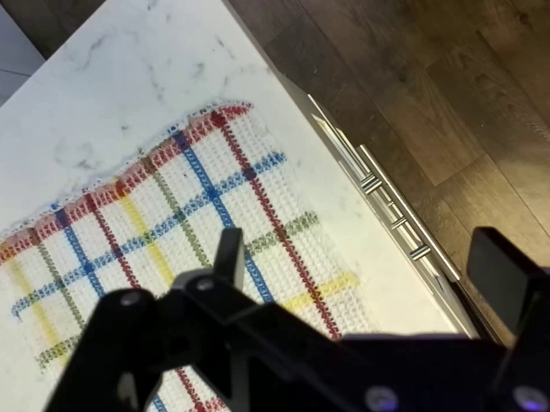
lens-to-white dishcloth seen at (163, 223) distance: 29.6 centimetres
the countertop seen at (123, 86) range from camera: 29.4 centimetres
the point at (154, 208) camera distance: 29.6 centimetres
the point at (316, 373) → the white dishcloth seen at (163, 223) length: 23.7 centimetres
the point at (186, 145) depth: 28.6 centimetres
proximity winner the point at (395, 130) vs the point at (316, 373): the point at (316, 373)
